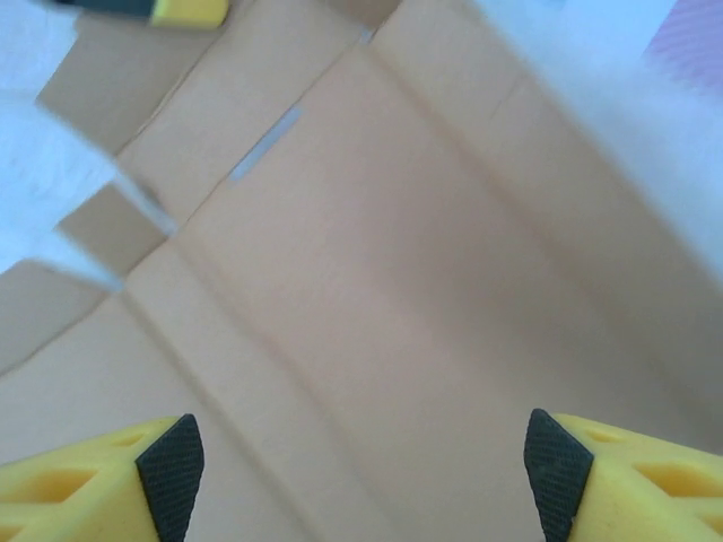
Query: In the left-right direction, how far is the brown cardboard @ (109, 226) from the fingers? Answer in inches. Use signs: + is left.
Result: 5.9
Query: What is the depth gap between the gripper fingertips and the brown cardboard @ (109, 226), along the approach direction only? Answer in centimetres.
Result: 18.2
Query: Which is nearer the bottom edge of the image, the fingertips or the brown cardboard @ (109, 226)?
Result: the fingertips
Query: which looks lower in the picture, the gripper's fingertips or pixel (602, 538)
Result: pixel (602, 538)
